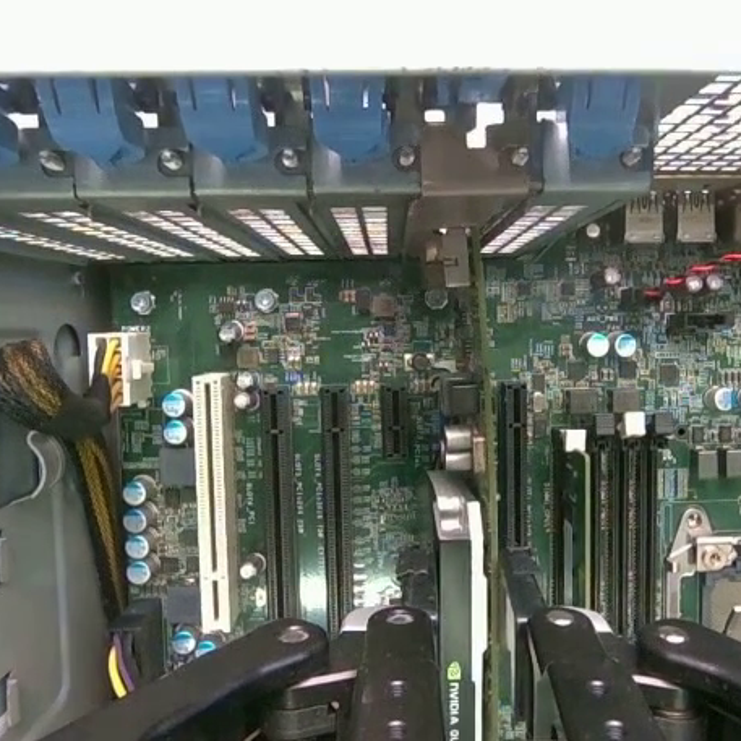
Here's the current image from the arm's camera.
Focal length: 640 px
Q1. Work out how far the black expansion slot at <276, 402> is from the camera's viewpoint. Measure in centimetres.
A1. The black expansion slot at <276, 402> has a depth from the camera of 21.5cm.

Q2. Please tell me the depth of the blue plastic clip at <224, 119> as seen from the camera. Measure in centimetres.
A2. The distance between the lens and the blue plastic clip at <224, 119> is 9.9cm.

